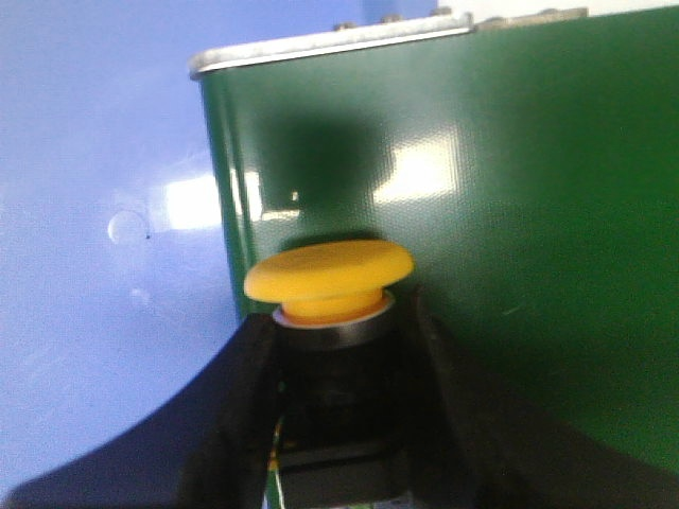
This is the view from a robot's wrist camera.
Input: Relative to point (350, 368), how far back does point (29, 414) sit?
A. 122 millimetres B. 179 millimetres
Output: A.
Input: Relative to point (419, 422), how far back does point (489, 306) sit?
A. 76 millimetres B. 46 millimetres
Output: B.
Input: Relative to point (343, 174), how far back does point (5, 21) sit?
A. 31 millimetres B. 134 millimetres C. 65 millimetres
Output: C.
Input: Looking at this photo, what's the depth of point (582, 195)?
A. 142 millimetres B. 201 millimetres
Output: A.
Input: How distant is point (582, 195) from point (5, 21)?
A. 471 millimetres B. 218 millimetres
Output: B.
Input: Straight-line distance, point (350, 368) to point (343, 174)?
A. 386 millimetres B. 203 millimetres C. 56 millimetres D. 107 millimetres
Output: C.
